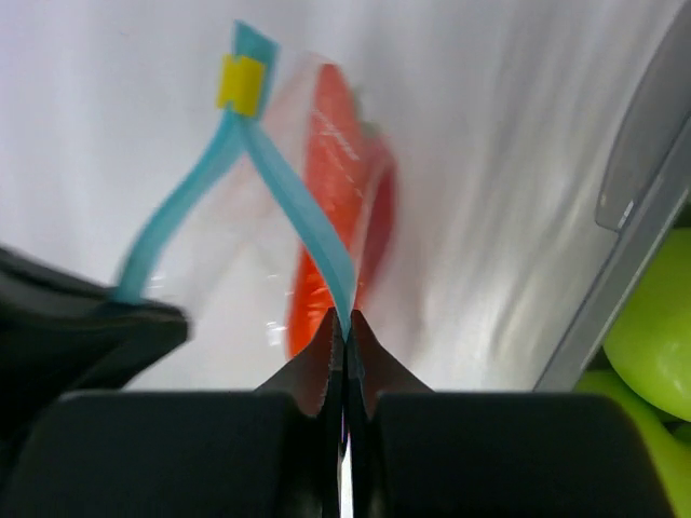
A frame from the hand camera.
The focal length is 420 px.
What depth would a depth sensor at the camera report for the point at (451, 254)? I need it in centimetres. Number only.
25.1
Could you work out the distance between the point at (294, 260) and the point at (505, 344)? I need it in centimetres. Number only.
14.7
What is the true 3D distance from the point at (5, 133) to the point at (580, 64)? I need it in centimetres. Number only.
45.1
